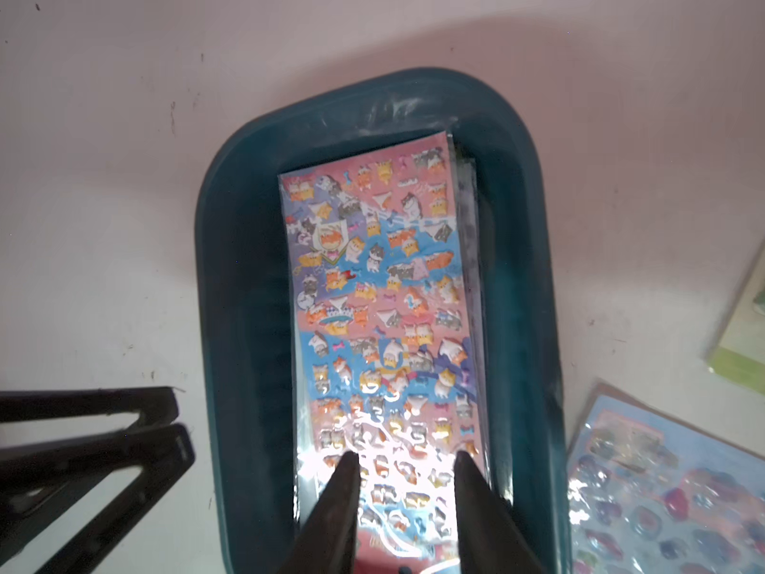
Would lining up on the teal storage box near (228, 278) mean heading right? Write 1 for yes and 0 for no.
0

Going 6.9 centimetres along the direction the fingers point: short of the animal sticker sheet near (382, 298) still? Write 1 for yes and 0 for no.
1

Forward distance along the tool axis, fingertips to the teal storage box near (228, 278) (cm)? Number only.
9.7

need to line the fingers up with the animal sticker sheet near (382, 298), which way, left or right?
left

